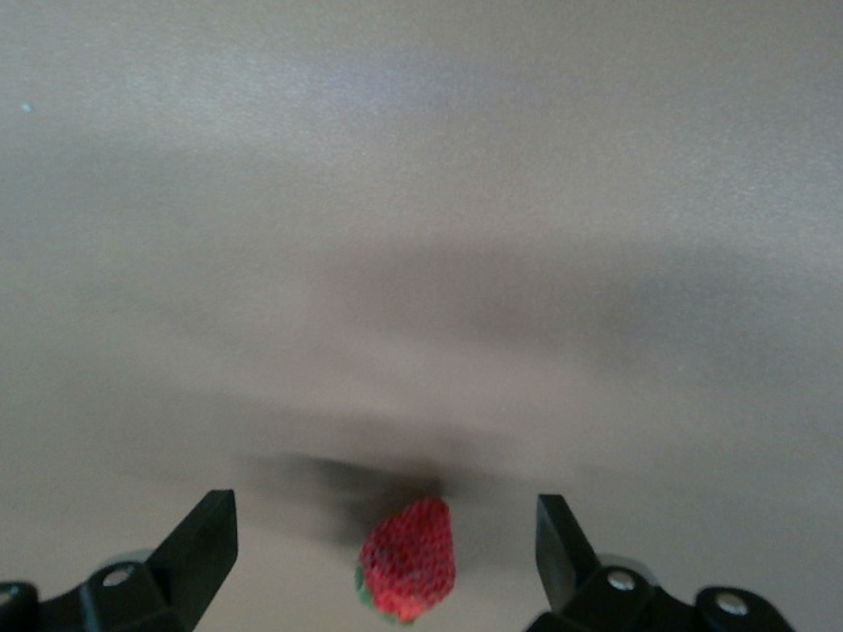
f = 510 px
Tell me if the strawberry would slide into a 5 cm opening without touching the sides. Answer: yes
